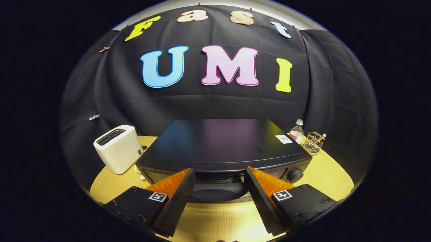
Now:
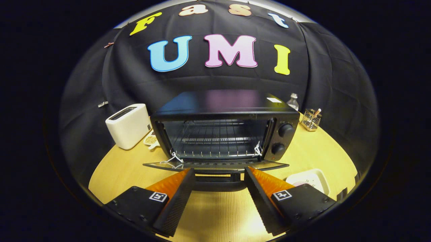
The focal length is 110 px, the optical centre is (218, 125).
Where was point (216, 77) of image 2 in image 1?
[213, 97]
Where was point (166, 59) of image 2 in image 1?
[159, 73]
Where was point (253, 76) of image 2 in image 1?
[253, 95]
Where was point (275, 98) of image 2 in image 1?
[283, 135]
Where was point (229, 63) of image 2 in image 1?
[228, 80]
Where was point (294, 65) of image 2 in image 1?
[295, 80]
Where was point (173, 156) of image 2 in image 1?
hidden
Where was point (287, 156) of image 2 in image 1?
hidden
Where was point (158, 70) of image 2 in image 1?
[150, 85]
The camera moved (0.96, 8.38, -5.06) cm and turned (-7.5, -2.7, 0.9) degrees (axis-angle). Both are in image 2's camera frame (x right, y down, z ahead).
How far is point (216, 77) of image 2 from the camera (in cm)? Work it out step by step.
In image 1: (213, 97)
Lens distortion: too large to triangulate
Estimated depth ≈ 67.6 cm
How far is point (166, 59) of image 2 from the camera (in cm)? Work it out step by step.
In image 1: (159, 73)
Lens distortion: too large to triangulate
Estimated depth ≈ 55.7 cm
